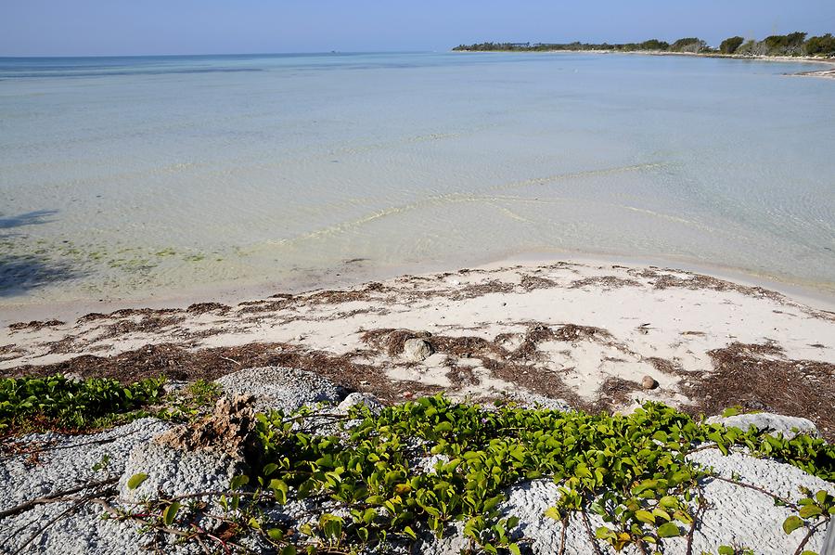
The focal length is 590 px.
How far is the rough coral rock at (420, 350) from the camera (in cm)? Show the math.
Edge pixels: (402, 352), (433, 352)
True size ≈ 36.0 cm
Size in pixels = 433 − 402 = 31 px
Depth = focal length × true size / size in pixels = 590 × 36.0 / 31 = 685.2 cm
